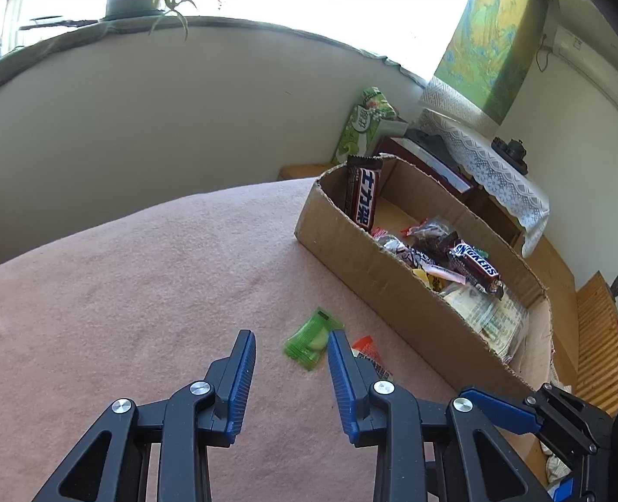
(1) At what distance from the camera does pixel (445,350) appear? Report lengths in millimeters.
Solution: 166 millimeters
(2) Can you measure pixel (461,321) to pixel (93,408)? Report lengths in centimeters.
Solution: 23.4 centimeters
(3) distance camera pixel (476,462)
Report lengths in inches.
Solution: 1.6 inches
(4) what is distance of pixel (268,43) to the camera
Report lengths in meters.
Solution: 0.478 meters
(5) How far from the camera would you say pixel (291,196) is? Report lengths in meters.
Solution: 0.283 meters
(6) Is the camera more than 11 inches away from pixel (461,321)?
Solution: No
